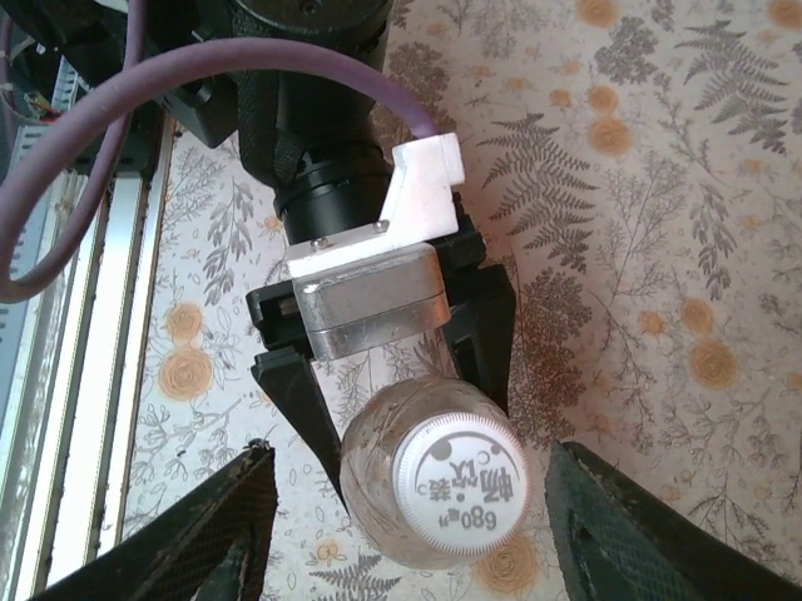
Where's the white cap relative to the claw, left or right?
right
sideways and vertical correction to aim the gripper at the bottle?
right: 0.5 cm / down: 0.7 cm
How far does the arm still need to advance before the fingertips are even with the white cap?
0.5 cm
